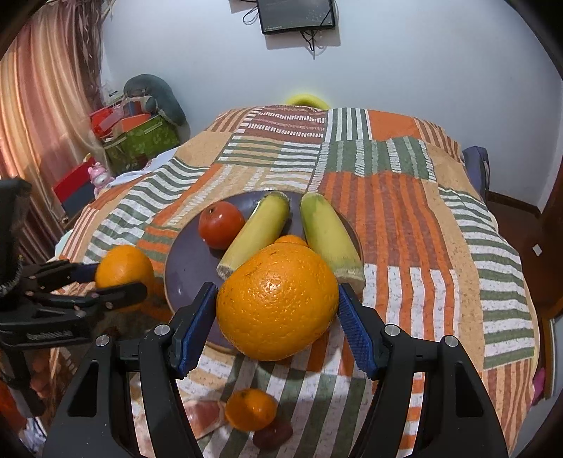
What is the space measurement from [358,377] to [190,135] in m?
1.756

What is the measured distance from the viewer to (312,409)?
0.117 m

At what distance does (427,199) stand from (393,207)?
0.238 feet

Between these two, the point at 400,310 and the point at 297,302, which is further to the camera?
the point at 400,310

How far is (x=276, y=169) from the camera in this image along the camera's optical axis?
37.4 centimetres

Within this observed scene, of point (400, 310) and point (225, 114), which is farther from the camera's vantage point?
point (225, 114)

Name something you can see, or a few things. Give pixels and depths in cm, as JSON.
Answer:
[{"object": "tangerine", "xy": [250, 409], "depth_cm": 10.2}]

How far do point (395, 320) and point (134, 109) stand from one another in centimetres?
171.8

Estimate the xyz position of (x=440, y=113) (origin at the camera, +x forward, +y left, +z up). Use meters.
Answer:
(0.834, -0.948, 0.690)

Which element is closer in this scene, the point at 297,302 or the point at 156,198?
the point at 297,302

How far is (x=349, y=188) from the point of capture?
11.67 inches

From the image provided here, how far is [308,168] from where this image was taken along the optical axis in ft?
1.179

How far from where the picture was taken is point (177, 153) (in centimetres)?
42.2

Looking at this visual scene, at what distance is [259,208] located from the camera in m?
0.220

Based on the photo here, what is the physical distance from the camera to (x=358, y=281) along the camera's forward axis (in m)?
0.150

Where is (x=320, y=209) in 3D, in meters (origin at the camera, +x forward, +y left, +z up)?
(0.203, -0.042, 0.023)

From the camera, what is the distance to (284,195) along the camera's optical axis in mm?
237

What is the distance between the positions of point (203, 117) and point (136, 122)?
0.492m
